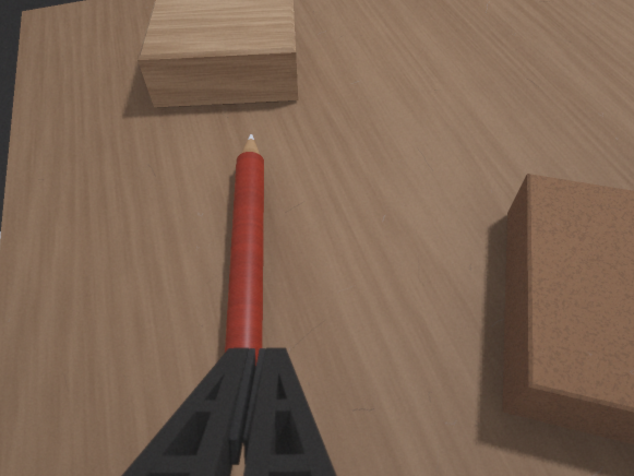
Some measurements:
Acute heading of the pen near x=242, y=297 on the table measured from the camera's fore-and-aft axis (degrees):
3
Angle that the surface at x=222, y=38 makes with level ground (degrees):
0
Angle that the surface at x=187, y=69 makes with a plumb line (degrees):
0
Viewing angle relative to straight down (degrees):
36
